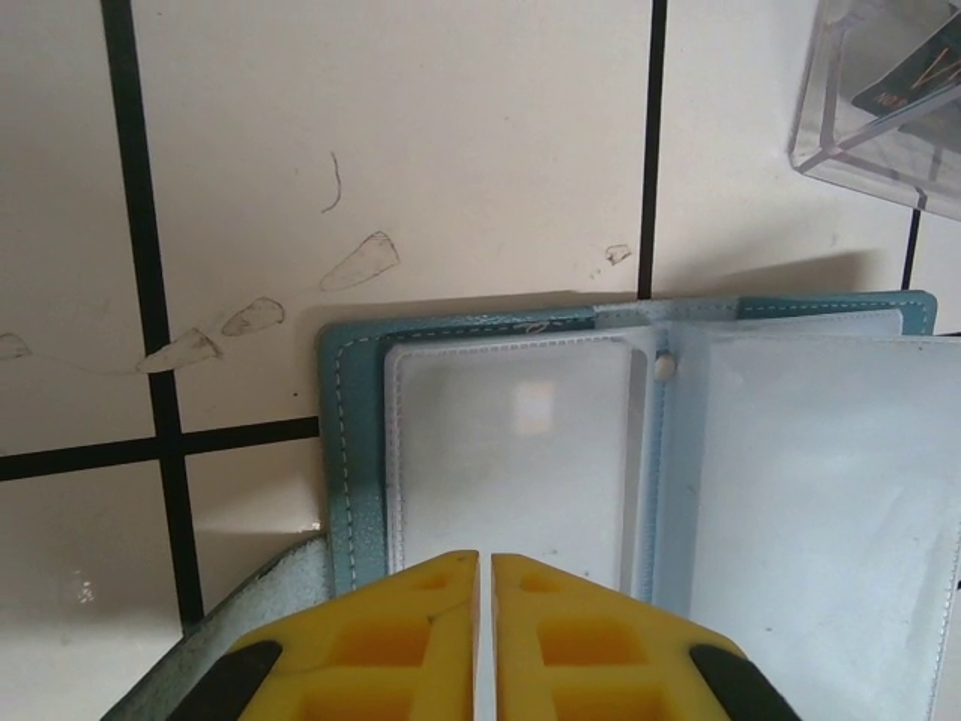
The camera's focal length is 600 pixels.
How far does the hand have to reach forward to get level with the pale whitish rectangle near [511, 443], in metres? The pale whitish rectangle near [511, 443] is 0.03 m ahead.
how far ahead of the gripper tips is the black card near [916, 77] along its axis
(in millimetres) Around 109 mm to go.
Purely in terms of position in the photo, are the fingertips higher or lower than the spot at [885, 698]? In the photo, the fingertips appear higher than the spot at [885, 698].
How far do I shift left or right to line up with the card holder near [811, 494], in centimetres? From here, 7 cm right.
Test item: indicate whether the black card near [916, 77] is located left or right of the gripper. Right!
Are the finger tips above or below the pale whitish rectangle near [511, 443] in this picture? In the picture, the finger tips are below the pale whitish rectangle near [511, 443].
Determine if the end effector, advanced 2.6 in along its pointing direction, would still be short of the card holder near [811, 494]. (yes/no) no
